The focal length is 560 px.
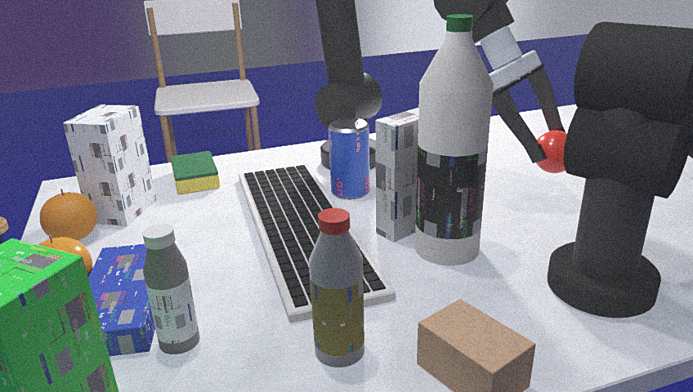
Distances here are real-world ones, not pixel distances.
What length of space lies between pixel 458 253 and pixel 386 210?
0.393ft

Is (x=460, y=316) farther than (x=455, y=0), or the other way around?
(x=455, y=0)

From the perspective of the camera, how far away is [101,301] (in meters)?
0.631

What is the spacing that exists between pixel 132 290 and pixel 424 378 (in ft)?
1.135

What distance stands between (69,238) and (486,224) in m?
0.574

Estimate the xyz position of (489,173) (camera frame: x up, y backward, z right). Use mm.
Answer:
(41, -1011, 259)

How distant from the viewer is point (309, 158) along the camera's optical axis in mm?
1101

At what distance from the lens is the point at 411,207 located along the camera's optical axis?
797 millimetres

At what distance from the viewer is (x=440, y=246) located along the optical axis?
0.730 m

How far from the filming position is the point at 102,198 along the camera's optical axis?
2.793 feet

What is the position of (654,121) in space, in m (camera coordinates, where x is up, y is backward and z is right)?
(0.074, -0.554, 0.305)

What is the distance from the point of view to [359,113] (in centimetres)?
98.7

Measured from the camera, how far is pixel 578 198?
0.910 meters

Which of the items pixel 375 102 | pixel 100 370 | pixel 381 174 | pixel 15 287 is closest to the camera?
pixel 15 287

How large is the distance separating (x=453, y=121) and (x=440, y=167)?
6.1cm

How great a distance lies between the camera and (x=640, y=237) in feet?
2.026

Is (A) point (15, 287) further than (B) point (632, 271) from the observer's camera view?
No
